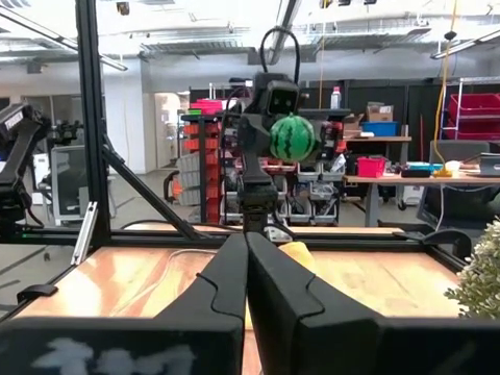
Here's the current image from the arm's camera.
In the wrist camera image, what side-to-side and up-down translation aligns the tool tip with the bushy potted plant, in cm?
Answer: 22.0 cm right / 11.7 cm down
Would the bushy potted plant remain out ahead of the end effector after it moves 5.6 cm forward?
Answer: Yes
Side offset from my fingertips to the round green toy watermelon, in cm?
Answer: 9.9 cm right
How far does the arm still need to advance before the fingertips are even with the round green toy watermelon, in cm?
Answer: 36.8 cm
